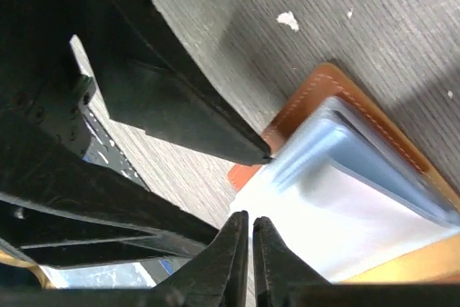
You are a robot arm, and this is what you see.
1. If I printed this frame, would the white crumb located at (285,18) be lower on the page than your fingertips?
No.
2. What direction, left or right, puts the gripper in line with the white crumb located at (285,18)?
I'd say right.
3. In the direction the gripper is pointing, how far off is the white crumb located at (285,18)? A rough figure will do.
67 mm from the fingertips.
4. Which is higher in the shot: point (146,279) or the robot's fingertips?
In the shot, the robot's fingertips appear higher than point (146,279).
